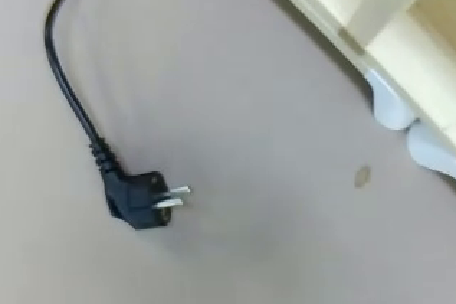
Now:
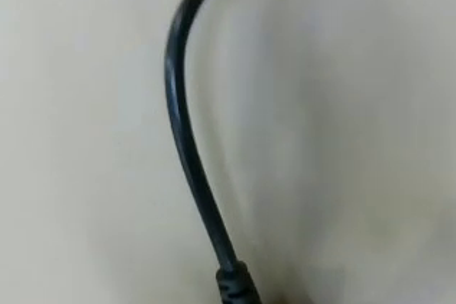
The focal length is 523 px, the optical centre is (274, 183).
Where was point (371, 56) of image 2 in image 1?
[151, 22]
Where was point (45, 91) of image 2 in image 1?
out of view
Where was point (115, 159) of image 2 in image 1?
[29, 114]
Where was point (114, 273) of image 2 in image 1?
[38, 182]
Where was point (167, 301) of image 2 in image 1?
[72, 190]
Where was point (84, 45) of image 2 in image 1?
[4, 59]
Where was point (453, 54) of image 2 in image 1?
[195, 8]
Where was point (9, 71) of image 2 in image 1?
out of view
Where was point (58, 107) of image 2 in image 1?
out of view
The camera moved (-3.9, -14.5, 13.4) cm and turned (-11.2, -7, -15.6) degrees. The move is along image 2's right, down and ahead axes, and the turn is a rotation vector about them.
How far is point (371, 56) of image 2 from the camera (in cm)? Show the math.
Match in image 1: (151, 22)
Lens distortion: too large to triangulate
Estimated depth ~ 19.2 cm
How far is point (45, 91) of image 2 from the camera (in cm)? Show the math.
Match in image 1: out of view, so can't triangulate
Estimated depth ~ 20.2 cm
